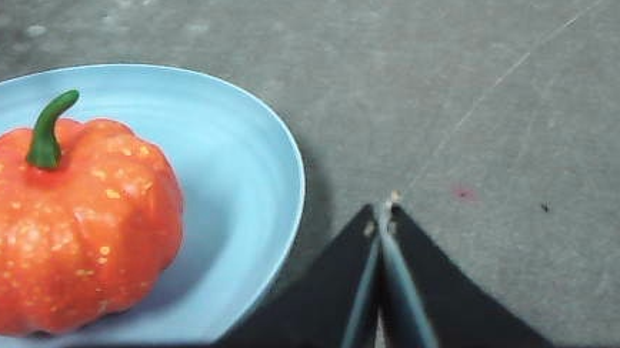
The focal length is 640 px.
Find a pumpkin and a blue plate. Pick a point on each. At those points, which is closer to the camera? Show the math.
Pumpkin: pixel (56, 227), depth: about 21.1 cm
Blue plate: pixel (250, 150), depth: about 31.0 cm
Compare the depths: 21.1 < 31.0
Closer to the camera: pumpkin
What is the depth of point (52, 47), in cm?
40.0
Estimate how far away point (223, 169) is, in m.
0.308
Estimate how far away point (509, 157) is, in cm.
32.2
